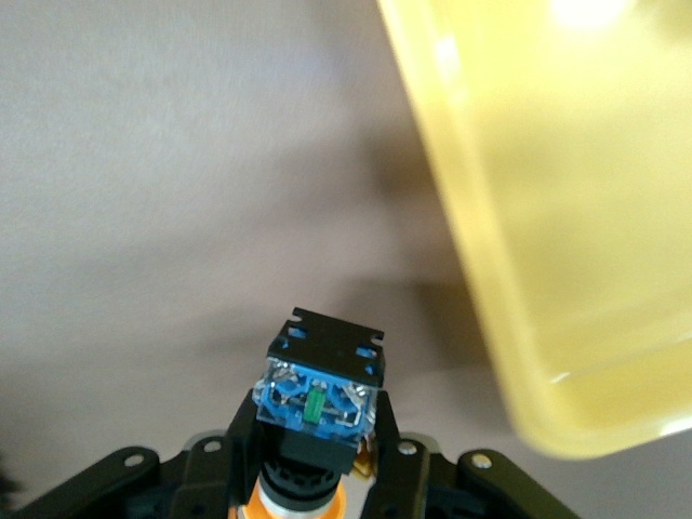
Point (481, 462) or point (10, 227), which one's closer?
Point (481, 462).

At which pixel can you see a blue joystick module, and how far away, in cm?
(317, 416), 12 cm

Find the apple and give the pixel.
The camera can't see the apple from here.

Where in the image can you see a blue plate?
I can't see the blue plate here.

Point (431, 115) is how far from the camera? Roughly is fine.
Approximately 15 cm.

